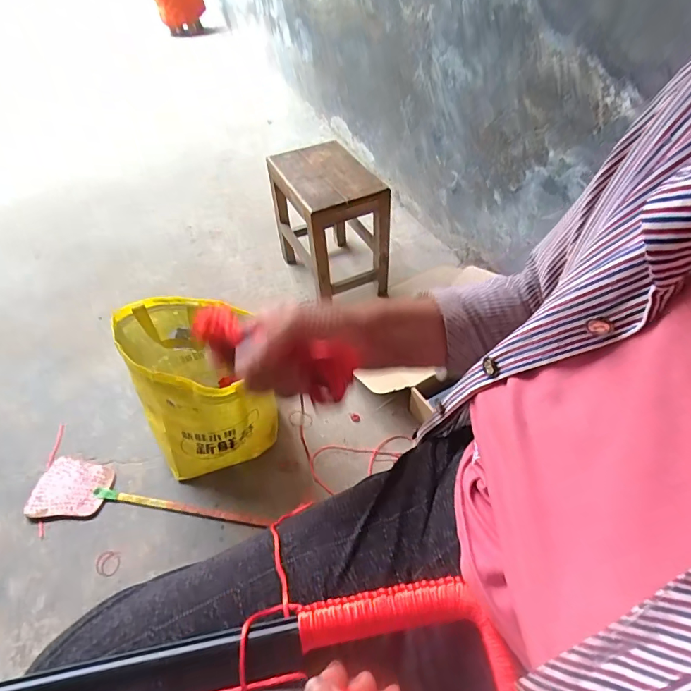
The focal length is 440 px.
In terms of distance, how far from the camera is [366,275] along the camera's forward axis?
3.403ft

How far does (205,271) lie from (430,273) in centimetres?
60.2

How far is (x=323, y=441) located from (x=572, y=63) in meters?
0.772

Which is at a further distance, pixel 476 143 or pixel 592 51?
pixel 476 143

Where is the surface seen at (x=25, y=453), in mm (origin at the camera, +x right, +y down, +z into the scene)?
(-635, 213, 874)

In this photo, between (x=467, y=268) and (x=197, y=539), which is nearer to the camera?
(x=197, y=539)

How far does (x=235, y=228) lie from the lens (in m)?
1.307

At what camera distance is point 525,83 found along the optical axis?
80.2 centimetres

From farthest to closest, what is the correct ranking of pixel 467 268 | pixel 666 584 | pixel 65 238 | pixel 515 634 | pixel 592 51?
pixel 65 238 > pixel 467 268 > pixel 592 51 > pixel 515 634 > pixel 666 584

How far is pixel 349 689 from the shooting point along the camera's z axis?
0.841 feet

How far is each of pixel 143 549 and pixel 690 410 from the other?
778 millimetres

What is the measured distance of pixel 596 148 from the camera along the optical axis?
72.9 centimetres

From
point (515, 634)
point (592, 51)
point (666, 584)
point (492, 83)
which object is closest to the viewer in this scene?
point (666, 584)

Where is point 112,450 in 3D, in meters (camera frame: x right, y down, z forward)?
(-0.454, 0.204, 0.858)

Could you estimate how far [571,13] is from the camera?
2.268ft

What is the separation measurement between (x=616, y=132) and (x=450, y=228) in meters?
0.505

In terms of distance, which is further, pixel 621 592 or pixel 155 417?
pixel 155 417

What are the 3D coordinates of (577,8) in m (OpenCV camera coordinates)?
(0.357, -0.517, 0.677)

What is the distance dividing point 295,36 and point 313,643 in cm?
165.4

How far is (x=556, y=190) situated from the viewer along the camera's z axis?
0.804 meters

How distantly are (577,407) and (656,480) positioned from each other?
5.9 cm

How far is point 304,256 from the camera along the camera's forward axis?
119.9cm

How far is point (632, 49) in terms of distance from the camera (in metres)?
0.609
